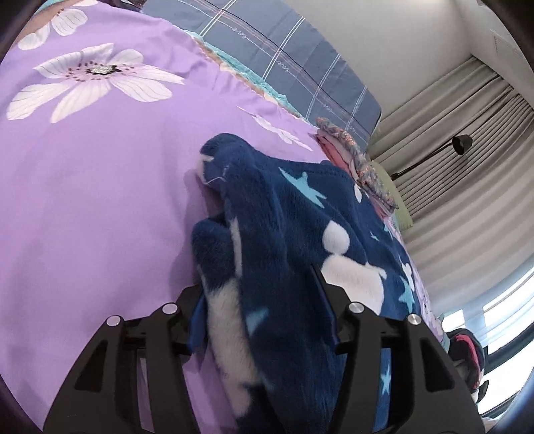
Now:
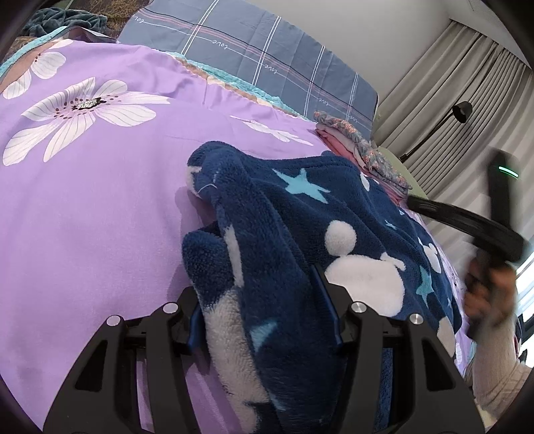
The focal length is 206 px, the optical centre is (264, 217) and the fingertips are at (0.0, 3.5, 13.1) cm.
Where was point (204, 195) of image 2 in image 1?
[214, 186]
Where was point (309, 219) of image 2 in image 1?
[308, 218]
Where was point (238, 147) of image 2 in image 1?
[249, 142]
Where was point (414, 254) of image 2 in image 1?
[395, 266]
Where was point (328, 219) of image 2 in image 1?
[326, 220]
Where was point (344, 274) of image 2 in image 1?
[336, 275]
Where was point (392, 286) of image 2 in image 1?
[374, 292]
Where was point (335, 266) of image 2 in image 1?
[329, 267]
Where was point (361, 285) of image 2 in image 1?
[351, 287]
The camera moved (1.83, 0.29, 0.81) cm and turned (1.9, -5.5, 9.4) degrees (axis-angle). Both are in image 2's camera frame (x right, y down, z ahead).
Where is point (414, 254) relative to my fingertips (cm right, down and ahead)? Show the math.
In image 1: (395, 266)
Lens distortion: too large to triangulate
Depth ≈ 17.9 cm
Right of the camera ≈ 16.4 cm
Down from the camera ≈ 4.1 cm
Offset = (right, down, depth) - fingertips = (16.4, 4.1, 17.9) - (0.0, 3.5, 13.1) = (16.4, 0.6, 4.8) cm
Is that point where the fingertips would close? no
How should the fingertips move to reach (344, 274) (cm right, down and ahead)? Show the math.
In image 1: (336, 275)
Lens distortion: small
Without the rotation = (336, 275) rotated by (-1.9, 5.5, -9.4) degrees = (369, 270)
Shift in x = 369 - 344 = 25 px
Pixels from centre = 369 - 264 = 105 px
Depth = (focal length · move right - pixels from centre · move ahead) / shift = (206 · 1.83 - 105 · 0.81) / 25 = (376.98 - 85.05) / 25 = 291.93 / 25 = 11.7 cm
Right of the camera ≈ 5.0 cm
Down from the camera ≈ 3.5 cm
Offset = (right, down, depth) - fingertips = (5.0, 3.5, 11.7) - (0.0, 3.5, 13.1) = (5.0, 0.0, -1.4) cm
Is that point where the fingertips would close? maybe
